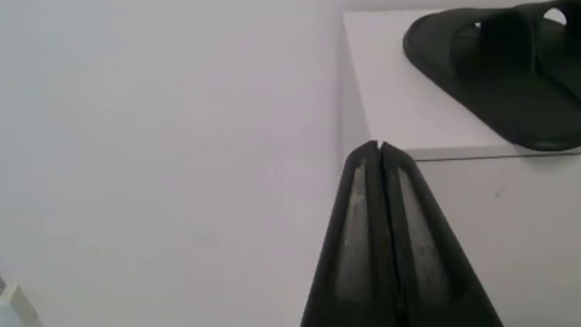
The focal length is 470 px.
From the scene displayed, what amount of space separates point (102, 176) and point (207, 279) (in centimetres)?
23.2

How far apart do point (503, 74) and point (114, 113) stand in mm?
439

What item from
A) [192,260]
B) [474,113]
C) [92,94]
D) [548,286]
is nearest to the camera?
[474,113]

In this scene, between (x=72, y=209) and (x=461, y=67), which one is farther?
(x=72, y=209)

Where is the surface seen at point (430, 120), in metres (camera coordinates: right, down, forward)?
(0.092, -0.028, 0.297)

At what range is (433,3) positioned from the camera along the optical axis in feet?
1.64

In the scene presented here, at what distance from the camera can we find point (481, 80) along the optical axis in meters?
0.32

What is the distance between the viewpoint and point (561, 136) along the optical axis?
265 millimetres

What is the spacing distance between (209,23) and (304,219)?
0.977 ft

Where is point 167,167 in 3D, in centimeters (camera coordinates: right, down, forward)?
(-15.7, 0.6, 61.9)

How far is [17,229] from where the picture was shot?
67.8 cm

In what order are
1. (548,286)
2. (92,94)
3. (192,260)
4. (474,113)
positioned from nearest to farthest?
(474,113)
(548,286)
(92,94)
(192,260)

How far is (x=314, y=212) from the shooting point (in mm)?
661

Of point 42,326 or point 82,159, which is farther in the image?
point 42,326

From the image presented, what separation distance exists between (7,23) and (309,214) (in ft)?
1.36

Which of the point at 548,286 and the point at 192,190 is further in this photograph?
the point at 192,190

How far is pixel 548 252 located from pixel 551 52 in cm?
15.8

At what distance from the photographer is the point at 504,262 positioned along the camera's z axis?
13.46 inches

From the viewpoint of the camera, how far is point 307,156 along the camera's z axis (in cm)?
60.8

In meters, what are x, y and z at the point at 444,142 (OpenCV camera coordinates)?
(0.095, -0.013, 0.276)

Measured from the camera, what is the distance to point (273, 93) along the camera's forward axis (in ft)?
1.84

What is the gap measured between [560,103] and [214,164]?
429mm

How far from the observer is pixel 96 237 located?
68.9 cm
